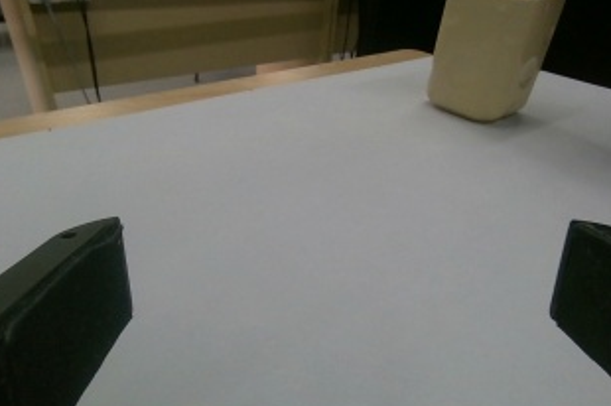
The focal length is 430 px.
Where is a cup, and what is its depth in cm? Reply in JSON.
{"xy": [497, 24], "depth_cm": 36.5}
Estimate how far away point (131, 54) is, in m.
1.474
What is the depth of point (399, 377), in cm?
18.0
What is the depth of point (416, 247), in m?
0.253
